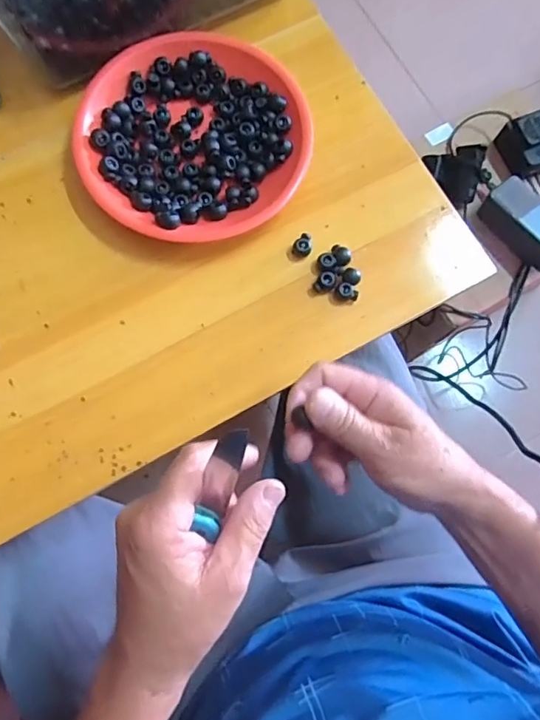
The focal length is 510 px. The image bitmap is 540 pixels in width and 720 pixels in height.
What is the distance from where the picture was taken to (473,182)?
71.9 centimetres

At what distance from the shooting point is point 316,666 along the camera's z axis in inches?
12.92

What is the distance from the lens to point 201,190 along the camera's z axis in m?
0.432

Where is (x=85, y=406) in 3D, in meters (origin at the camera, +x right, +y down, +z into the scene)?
(-0.145, 0.036, 0.401)

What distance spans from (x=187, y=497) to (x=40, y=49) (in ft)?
1.223

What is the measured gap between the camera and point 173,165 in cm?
43.7

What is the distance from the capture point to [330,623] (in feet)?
1.212

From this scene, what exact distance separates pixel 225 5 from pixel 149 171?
177 millimetres

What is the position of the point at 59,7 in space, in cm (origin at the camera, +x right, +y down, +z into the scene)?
(-16.4, -27.4, 39.0)

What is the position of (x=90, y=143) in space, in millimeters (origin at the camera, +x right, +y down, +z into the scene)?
(-151, -182, 424)

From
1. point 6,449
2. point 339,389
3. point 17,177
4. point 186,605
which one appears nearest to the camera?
point 186,605

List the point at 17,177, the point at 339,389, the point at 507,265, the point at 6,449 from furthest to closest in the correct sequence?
the point at 507,265, the point at 17,177, the point at 6,449, the point at 339,389

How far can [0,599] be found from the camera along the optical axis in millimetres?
425

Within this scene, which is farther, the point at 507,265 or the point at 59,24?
the point at 507,265

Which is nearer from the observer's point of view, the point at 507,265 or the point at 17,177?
the point at 17,177

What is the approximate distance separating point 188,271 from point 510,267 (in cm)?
51.4

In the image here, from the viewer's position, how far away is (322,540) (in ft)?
1.622

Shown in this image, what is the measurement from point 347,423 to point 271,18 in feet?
1.383

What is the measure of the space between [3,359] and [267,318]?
0.215 meters

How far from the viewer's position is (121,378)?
0.407 meters

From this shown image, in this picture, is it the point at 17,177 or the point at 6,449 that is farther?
the point at 17,177

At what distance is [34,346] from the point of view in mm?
409

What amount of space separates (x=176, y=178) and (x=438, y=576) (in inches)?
16.34
